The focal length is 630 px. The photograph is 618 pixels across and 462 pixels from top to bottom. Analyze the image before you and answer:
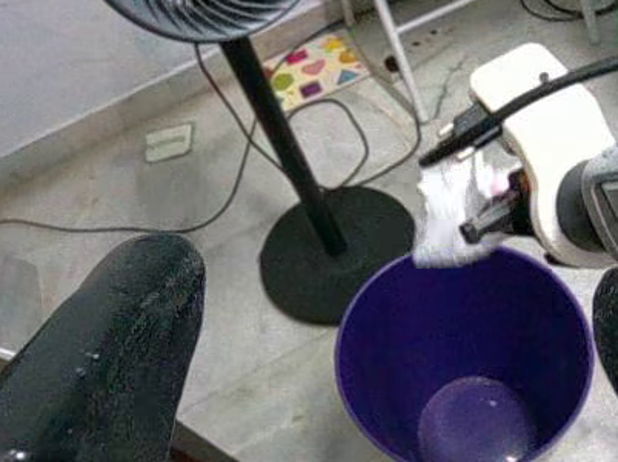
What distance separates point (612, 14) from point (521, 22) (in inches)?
6.96

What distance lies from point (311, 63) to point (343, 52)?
74 mm

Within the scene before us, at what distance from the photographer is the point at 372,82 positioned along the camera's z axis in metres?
1.286

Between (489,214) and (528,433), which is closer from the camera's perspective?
(489,214)

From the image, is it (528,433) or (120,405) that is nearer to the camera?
(120,405)

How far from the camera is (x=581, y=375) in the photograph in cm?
63.6

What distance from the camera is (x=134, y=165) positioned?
1.343 metres

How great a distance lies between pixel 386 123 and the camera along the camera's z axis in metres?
1.212

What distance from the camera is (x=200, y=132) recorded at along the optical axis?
1.346 metres

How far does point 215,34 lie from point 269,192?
0.595m

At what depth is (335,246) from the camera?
103.1 cm

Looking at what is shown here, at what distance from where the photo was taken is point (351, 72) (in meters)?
1.317

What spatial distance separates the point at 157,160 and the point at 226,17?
758 millimetres

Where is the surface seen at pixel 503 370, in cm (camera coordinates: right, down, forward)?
(27.1, 19.6, 85.1)

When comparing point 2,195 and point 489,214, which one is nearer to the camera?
point 489,214

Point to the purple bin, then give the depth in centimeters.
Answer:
[465, 359], 86.5 centimeters

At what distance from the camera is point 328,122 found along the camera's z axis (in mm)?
1257

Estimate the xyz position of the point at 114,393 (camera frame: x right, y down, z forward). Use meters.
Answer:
(-0.021, 0.017, 0.068)
